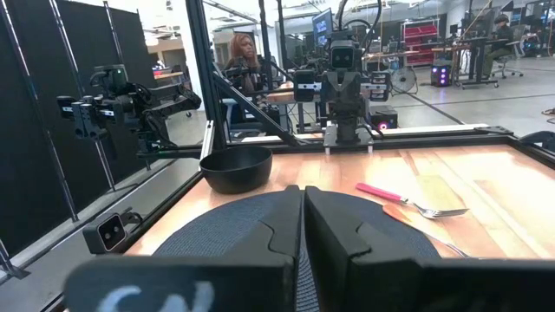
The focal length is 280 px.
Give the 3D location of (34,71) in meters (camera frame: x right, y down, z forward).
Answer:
(-1.287, -0.432, 1.468)

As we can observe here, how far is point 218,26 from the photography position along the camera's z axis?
11.446ft

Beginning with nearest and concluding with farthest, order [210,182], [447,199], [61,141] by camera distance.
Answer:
[447,199] < [210,182] < [61,141]

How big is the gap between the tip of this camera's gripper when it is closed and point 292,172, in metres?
0.499

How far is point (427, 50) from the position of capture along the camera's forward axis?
144.92 inches

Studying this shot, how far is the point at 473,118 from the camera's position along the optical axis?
8.299 feet

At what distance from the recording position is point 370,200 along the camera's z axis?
45.9 cm

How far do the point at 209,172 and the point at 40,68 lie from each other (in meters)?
1.579

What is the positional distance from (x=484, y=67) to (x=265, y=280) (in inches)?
182.22

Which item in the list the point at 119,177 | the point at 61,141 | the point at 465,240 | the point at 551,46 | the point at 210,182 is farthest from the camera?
the point at 551,46

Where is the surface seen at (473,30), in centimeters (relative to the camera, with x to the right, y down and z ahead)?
(251.3, -156.7, 354.7)

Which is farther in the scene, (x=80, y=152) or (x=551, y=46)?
(x=551, y=46)

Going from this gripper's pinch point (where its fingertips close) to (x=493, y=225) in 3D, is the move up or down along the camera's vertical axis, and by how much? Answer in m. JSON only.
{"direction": "down", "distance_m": 0.077}

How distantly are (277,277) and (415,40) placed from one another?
4.374m

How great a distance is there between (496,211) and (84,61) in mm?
2110

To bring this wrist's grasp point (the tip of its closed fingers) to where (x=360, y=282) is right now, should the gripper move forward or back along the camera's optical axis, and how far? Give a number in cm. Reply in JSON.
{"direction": "back", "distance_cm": 5.3}

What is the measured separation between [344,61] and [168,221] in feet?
1.448

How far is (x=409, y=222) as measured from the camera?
390 millimetres

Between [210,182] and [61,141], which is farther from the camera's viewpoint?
[61,141]

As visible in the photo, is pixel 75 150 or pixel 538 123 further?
pixel 538 123

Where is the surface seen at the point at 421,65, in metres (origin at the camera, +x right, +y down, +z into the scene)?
(1.972, -1.200, 3.807)

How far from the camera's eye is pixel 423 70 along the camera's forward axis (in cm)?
387.1

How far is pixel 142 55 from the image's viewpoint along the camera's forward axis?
2.268 meters

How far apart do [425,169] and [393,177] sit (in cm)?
7.1

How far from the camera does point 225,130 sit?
0.764 m

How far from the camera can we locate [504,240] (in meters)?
0.335

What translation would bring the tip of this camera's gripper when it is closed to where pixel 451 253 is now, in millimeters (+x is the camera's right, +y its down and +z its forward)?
(195, 100, 218)
